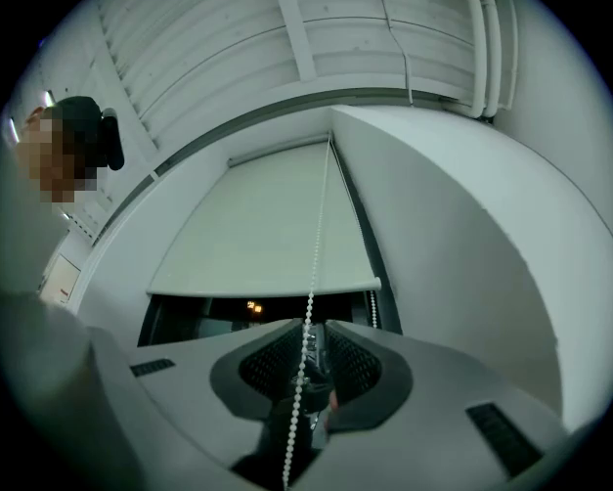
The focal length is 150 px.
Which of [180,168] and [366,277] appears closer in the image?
[366,277]

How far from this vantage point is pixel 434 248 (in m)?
0.127

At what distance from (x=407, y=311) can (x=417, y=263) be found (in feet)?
0.302

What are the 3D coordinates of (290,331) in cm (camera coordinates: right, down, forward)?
(-1.1, 5.7, 9.1)

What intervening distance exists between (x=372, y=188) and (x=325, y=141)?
74.7 cm

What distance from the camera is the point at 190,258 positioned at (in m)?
0.430

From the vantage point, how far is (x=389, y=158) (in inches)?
7.55

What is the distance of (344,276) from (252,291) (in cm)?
20.0

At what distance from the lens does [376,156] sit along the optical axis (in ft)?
0.786

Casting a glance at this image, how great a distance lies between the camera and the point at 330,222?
38.5 cm

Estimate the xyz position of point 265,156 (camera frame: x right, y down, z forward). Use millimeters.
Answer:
(-277, -598, 884)

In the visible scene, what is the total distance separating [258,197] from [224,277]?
13.37 inches

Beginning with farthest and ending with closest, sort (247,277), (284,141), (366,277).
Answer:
1. (284,141)
2. (247,277)
3. (366,277)

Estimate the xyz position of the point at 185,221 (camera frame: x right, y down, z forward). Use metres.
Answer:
(-0.588, -0.114, 0.600)

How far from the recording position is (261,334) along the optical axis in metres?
0.077

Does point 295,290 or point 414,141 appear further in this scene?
point 295,290

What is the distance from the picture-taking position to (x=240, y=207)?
0.537 meters

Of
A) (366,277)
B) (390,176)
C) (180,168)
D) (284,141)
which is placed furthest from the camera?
(284,141)

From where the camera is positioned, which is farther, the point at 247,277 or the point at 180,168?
the point at 180,168

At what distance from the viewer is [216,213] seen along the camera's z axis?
56.1cm

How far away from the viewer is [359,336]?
0.074 metres

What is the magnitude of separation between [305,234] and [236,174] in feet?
2.348

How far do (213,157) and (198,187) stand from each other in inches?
10.21
